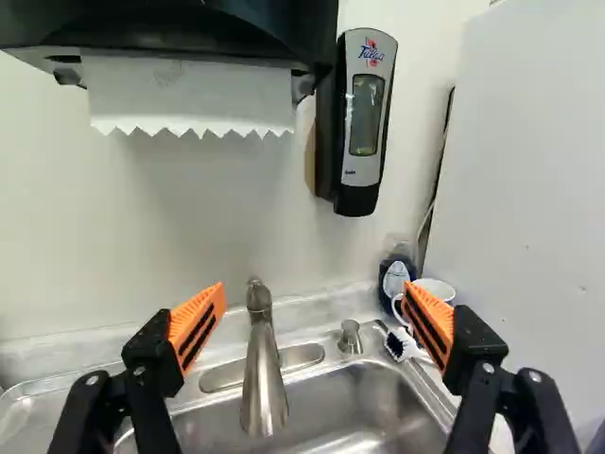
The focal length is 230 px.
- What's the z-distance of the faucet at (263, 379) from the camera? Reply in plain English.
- From the look of it, the faucet at (263, 379) is 240 millimetres from the camera.
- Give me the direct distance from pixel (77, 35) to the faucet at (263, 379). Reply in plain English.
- A string stretched from pixel (77, 35) to the faucet at (263, 379) would measure 347 millimetres.
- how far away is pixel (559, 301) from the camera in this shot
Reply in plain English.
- Seen from the camera, pixel (559, 301) lies at a depth of 317 millimetres.
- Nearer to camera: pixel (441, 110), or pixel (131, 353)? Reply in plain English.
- Of pixel (441, 110) and pixel (131, 353), nearest the camera position is pixel (131, 353).
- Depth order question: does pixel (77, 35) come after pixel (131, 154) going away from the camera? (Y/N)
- N.
